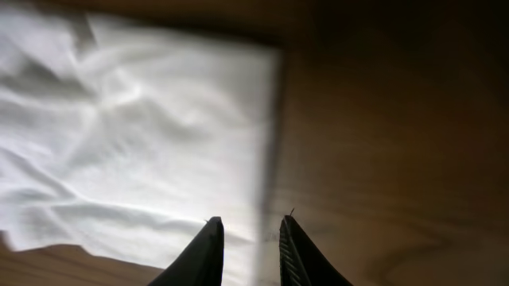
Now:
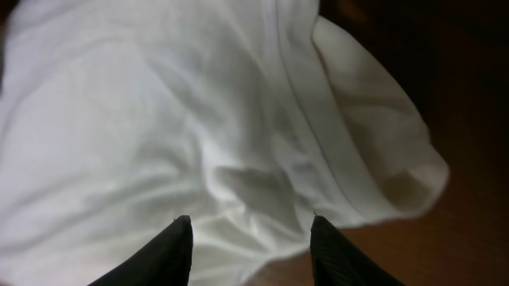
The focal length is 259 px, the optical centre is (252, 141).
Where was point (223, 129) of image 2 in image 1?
[176, 72]
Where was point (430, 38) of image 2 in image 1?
out of view
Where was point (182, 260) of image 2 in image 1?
on the gripper
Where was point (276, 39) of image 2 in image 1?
out of view
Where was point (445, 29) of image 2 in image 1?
out of view
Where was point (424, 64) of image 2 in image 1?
out of view
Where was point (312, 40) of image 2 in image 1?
out of view
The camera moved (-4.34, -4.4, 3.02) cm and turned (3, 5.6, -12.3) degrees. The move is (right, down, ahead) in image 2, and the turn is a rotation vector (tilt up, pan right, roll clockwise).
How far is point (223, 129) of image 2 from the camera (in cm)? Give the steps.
In image 1: (176, 72)
Lens distortion: small
Without the rotation = (176, 72) rotated by (-3, -5.6, 12.3) degrees = (165, 67)
Disparity in y = 67 − 129 = -62 px
Pixels from centre = 67 − 141 = -74 px
Depth = (focal length × move down − pixels from centre × move ahead) / disparity = (259 × (-4.4) − (-74) × 3.02) / (-62) = (-1139.6 − (-223.48)) / (-62) = -916.12 / (-62) = 14.8 cm
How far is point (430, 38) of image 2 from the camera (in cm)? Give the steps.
In image 1: out of view, so can't triangulate
Depth ≈ 14.0 cm
